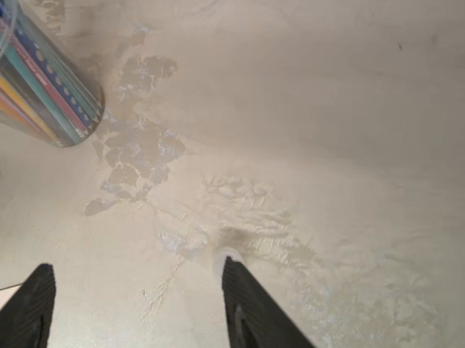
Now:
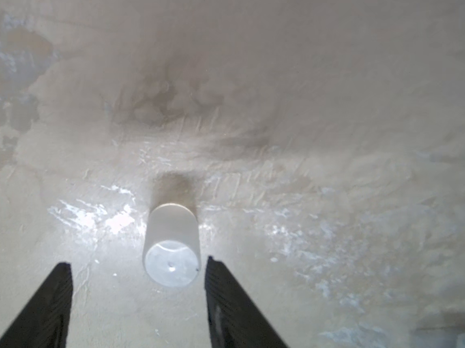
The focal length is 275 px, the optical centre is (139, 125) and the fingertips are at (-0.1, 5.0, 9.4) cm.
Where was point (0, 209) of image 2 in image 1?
[125, 226]
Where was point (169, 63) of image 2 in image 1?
[241, 168]
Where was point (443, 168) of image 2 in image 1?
[394, 264]
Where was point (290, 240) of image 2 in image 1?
[303, 293]
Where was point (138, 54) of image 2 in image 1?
[226, 161]
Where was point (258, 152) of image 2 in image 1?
[284, 227]
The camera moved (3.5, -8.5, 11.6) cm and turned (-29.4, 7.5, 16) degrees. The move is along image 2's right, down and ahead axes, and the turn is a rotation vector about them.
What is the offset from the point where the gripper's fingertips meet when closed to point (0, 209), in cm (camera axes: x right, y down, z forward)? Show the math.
In image 1: (125, 226)
Lens distortion: small
Without the rotation = (125, 226) rotated by (29.4, -7.5, -16) degrees = (98, 87)
Disparity in y = 87 − 209 = -122 px
Pixels from centre = 87 − 125 = -38 px
Depth = (focal length × move down − pixels from centre × move ahead) ÷ disparity = (275 × (-8.5) − (-38) × 11.6) ÷ (-122) = (-2337.5 − (-440.8)) ÷ (-122) = -1896.7 ÷ (-122) = 15.5 cm
Right of the camera ≈ -7.8 cm
Down from the camera ≈ 4.5 cm
From the fingertips = (right, down, depth) − fingertips = (-7.8, 4.5, 15.5) − (-0.1, 5.0, 9.4) = (-7.7, -0.5, 6.1) cm
Is that point where the fingertips would close? no
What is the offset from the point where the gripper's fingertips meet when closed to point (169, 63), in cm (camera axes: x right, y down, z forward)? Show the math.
In image 1: (241, 168)
Lens distortion: small, but non-square pixels can throw off triangulation
Depth by eye ≈ 11.8 cm
Right of the camera ≈ 1.3 cm
Down from the camera ≈ -2.5 cm
From the fingertips = (right, down, depth) − fingertips = (1.3, -2.5, 11.8) − (-0.1, 5.0, 9.4) = (1.4, -7.5, 2.4) cm
Is that point where the fingertips would close? no
